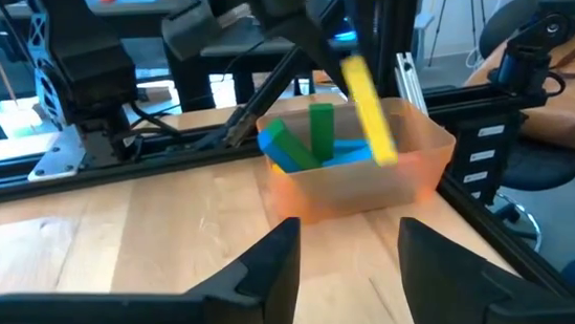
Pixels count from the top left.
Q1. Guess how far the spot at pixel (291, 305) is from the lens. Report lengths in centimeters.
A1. Approx. 8.5 centimeters

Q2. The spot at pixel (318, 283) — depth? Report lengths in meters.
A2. Approx. 0.273 meters

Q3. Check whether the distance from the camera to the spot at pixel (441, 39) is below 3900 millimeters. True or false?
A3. True

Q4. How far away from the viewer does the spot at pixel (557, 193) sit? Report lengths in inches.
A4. Approx. 58.4 inches

